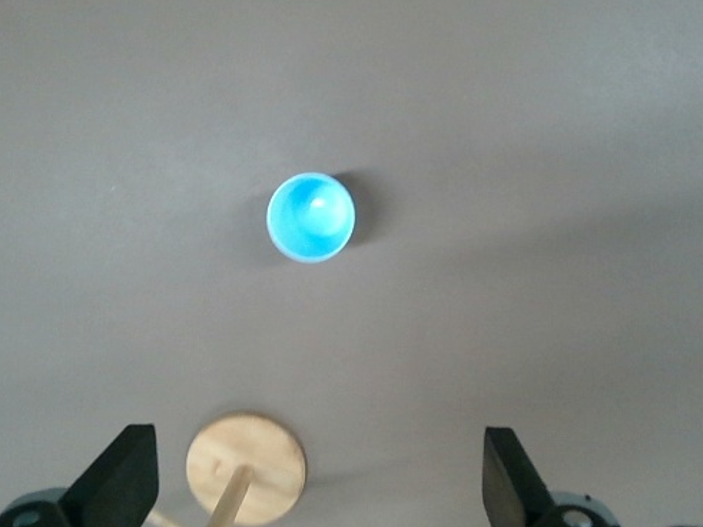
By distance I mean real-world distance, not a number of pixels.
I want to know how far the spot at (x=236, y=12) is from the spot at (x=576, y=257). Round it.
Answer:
~16 inches.
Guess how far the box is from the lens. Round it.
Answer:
I can't tell, because I don't see any box.
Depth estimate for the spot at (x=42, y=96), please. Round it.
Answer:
~22 inches.
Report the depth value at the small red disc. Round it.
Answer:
I don't see a small red disc.
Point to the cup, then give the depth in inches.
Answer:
(x=311, y=218), 22 inches
